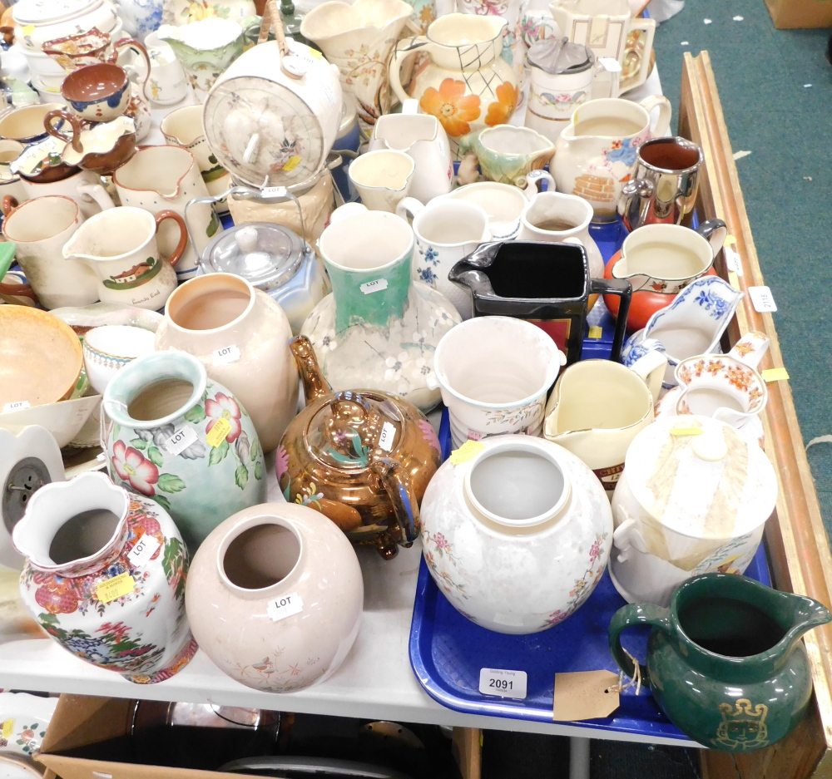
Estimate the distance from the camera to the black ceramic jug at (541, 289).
roughly 102.1 centimetres

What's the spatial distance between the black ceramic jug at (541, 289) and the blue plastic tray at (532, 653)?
roughly 38.0 centimetres

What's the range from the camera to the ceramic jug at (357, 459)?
roughly 87.2 centimetres

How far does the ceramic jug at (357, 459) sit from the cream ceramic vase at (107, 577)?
roughly 23.7 centimetres

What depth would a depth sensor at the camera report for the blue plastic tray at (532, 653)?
roughly 88.3 centimetres

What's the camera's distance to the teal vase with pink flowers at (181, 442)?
roughly 82.1 centimetres

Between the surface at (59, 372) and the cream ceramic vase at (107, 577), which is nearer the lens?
the cream ceramic vase at (107, 577)

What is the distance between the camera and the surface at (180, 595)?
roughly 82.6 centimetres

